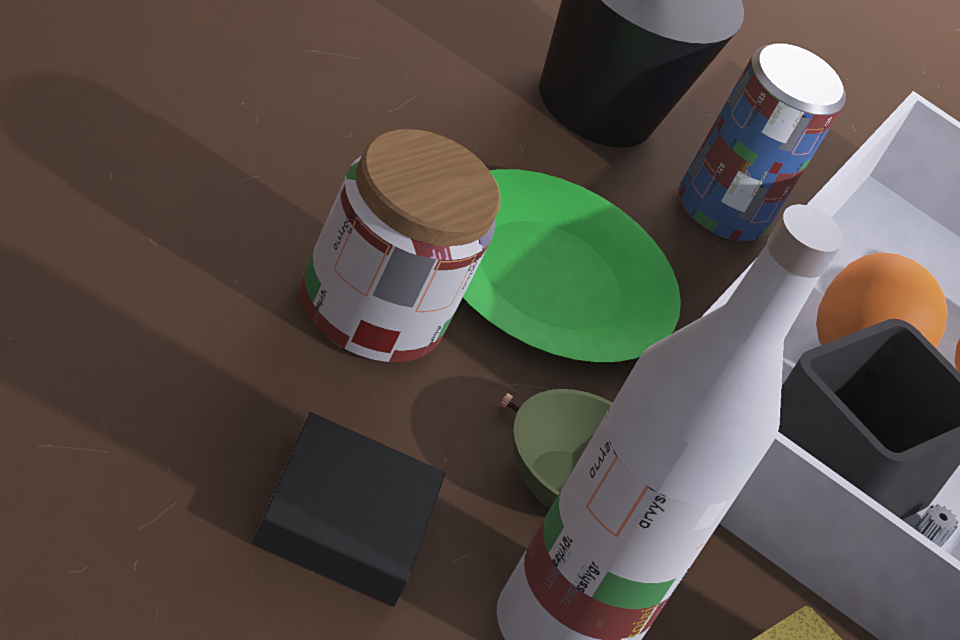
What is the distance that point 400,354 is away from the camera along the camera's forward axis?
1342 millimetres

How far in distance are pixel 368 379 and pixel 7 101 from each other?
27.6cm

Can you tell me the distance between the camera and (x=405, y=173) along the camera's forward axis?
4.263 feet

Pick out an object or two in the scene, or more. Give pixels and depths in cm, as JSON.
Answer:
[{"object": "box", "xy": [350, 509], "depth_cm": 122.9}, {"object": "bin", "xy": [888, 403], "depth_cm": 144.1}]

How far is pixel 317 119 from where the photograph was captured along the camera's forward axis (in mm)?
1486

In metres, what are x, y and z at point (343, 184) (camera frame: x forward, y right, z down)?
(1.312, -0.076, -0.075)

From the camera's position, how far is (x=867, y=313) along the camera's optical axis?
4.724ft

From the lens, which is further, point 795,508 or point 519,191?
point 519,191

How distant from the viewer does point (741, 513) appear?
1346 millimetres

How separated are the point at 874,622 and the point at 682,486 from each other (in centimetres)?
26.1

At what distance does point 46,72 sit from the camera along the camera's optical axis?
142.2cm

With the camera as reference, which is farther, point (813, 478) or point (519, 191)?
point (519, 191)

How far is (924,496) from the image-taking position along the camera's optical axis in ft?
4.62

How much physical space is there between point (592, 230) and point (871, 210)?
0.24m

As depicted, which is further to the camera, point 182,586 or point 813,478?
point 813,478

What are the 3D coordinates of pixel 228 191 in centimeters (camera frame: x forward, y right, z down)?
(140.6, -15.0, -7.7)

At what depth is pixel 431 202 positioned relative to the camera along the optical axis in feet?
4.23

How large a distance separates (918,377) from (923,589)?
0.16m
